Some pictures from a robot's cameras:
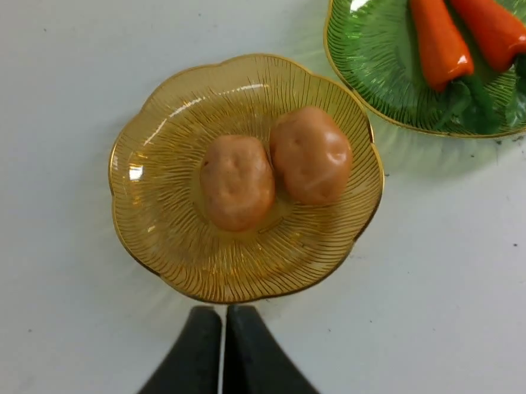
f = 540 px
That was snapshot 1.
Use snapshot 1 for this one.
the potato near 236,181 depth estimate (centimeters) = 45.2
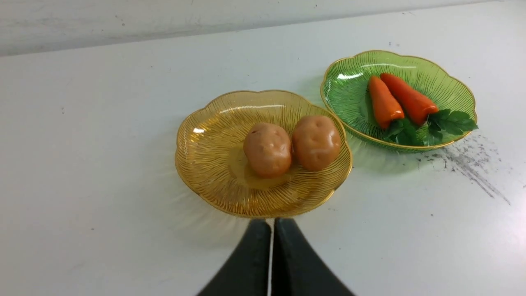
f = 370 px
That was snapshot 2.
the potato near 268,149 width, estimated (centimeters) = 6.4
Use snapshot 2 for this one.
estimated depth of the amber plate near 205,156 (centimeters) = 53.7
